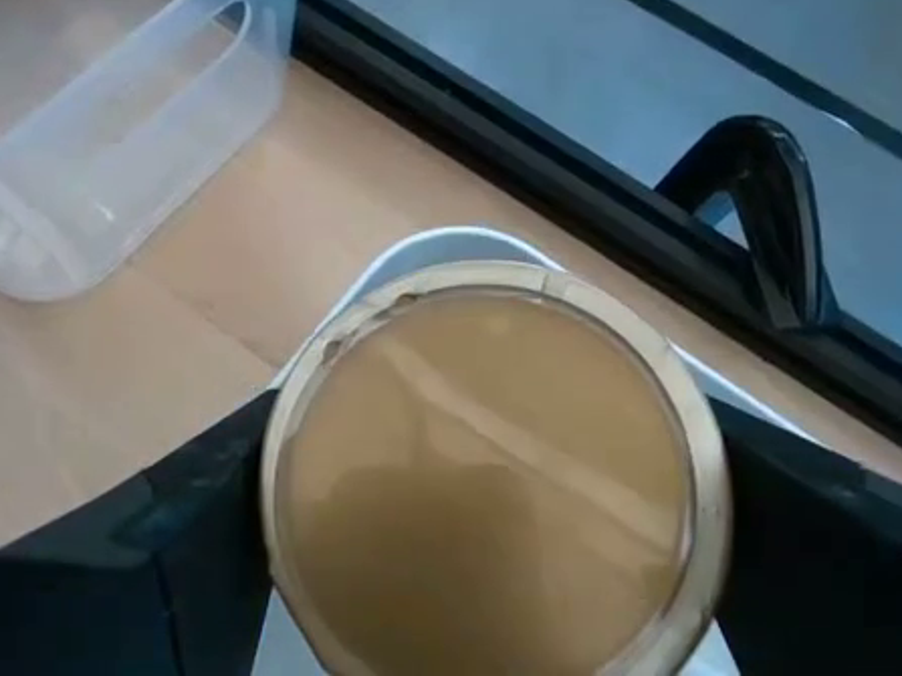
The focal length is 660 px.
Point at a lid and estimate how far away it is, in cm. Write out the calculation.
Position in the image: (499, 497)
Edge pixels: (263, 470), (723, 466)
Size in the image = √((723 − 263)² + (470 − 466)²) = 460 px
Real size ≈ 5.6 cm
Distance = focal length × real size ÷ size in the image = 660 × 5.6 ÷ 460 = 8.0 cm
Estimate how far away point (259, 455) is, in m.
0.083
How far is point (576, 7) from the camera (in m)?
1.362
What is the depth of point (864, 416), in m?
0.212
